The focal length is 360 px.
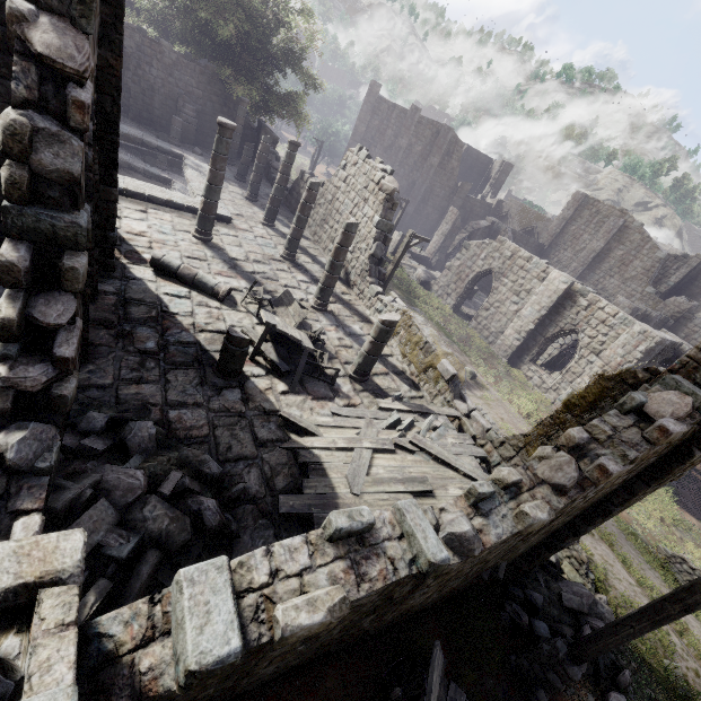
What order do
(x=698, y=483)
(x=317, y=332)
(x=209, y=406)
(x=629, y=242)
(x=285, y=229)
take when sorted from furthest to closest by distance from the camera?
(x=629, y=242)
(x=698, y=483)
(x=285, y=229)
(x=317, y=332)
(x=209, y=406)

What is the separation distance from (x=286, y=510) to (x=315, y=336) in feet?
18.1

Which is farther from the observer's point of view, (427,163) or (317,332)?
(427,163)

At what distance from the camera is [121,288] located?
9.15 m

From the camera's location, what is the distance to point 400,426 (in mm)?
8863

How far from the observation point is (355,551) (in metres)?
4.04

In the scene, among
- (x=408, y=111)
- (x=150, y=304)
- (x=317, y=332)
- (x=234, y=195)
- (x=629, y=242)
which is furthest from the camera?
(x=408, y=111)

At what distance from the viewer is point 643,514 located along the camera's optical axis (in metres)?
14.9

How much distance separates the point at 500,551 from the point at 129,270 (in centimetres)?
1098

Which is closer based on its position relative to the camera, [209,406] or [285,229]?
[209,406]

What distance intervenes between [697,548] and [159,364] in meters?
20.5

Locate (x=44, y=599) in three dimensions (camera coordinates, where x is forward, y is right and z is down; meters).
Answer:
(2.46, -2.08, 1.70)

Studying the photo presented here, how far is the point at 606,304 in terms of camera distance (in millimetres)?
18353

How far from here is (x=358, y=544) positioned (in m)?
4.10

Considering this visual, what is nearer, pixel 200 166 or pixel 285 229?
pixel 285 229

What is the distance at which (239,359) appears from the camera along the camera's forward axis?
817cm

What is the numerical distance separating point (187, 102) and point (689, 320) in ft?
138

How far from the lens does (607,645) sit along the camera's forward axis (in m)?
6.24

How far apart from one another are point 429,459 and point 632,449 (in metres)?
3.76

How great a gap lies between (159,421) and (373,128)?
145 feet

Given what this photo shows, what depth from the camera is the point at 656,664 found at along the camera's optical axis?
29.1 feet

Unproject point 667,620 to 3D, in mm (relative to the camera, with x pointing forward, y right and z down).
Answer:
(5628, 4989, 4246)

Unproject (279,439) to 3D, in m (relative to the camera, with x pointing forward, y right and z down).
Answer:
(7.62, -1.50, 1.89)
